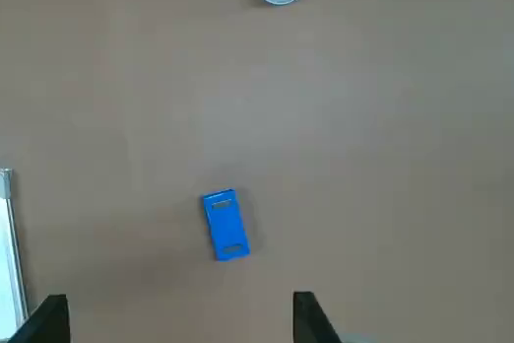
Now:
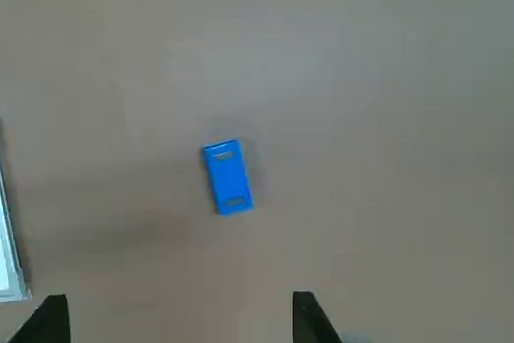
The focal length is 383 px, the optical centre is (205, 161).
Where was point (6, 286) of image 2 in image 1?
[14, 333]
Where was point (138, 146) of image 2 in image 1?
[141, 196]
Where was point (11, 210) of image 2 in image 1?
[22, 258]
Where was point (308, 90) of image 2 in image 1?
[299, 141]
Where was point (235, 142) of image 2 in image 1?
[232, 191]
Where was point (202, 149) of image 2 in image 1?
[201, 198]
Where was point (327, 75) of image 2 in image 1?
[316, 127]
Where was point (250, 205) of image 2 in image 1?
[247, 251]
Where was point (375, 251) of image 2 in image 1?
[373, 296]
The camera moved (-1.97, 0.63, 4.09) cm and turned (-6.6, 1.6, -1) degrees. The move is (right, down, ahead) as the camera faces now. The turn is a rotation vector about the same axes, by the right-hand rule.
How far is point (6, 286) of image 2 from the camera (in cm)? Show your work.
In image 1: (14, 333)
Lens distortion: small
With the camera's turn undone = (14, 333) rotated by (6.6, -1.6, 1) degrees = (7, 281)
Parallax in y = 281 − 286 = -5 px, too small to triangulate
Estimated depth ≈ 61.2 cm
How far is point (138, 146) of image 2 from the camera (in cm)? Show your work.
In image 1: (141, 196)
Lens distortion: small
With the camera's turn undone = (141, 196) rotated by (6.6, -1.6, 1) degrees = (130, 151)
Parallax in x = 130 − 138 = -8 px, too small to triangulate
Estimated depth ≈ 59.5 cm
